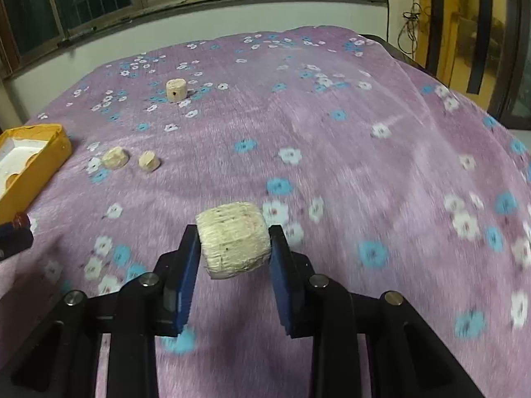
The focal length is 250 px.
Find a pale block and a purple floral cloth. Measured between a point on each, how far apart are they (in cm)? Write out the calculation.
Pale block: pixel (233, 233), depth ≈ 10.1 cm
Purple floral cloth: pixel (384, 177), depth ≈ 18.0 cm
Difference across the image ≈ 12.5 cm
Depth difference = 18.0 - 10.1 = 7.9 cm
Distance = sqrt(difference across the image^2 + depth difference^2) = sqrt(12.5^2 + 7.9^2) = 14.8 cm
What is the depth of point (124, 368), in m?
0.041
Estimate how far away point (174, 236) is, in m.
0.186
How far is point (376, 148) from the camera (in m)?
0.214
